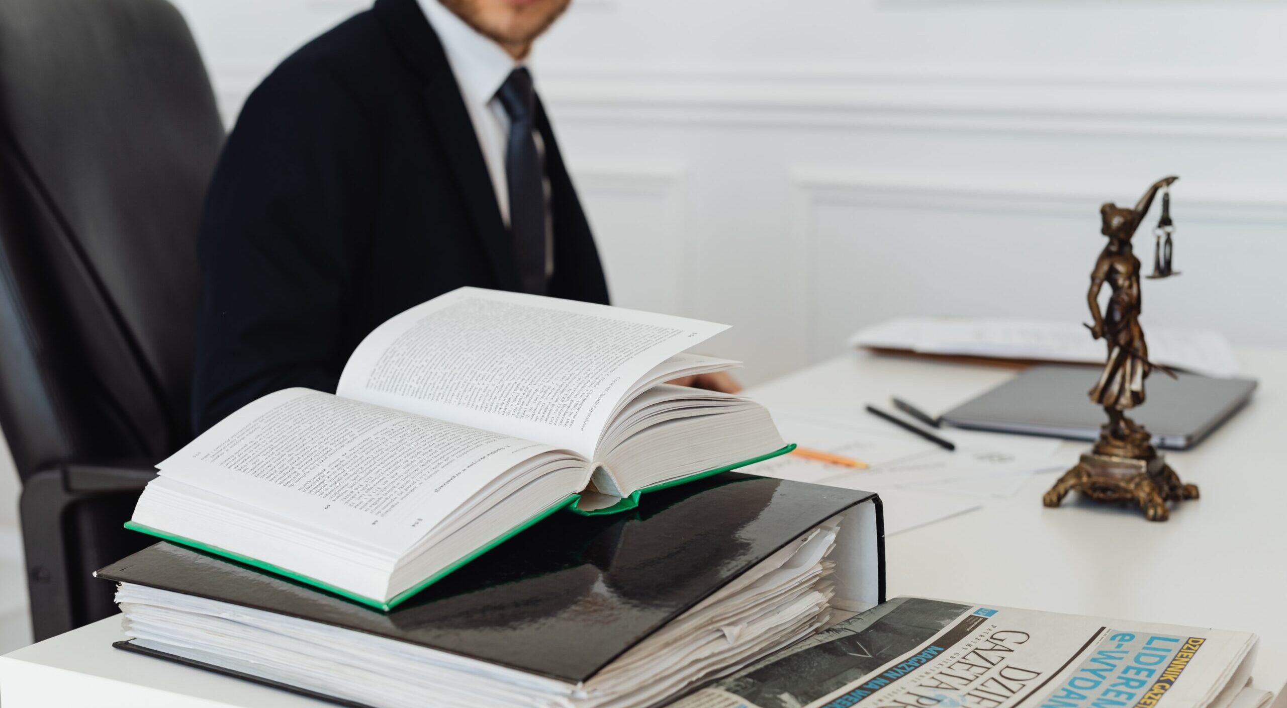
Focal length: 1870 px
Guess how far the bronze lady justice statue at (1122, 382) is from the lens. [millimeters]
1219 mm

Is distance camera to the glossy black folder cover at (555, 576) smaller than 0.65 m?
No

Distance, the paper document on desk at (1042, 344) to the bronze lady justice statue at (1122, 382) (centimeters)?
56.8 cm

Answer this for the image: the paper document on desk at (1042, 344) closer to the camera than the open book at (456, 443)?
No

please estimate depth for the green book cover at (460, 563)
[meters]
0.867 m

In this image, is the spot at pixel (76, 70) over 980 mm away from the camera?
Yes

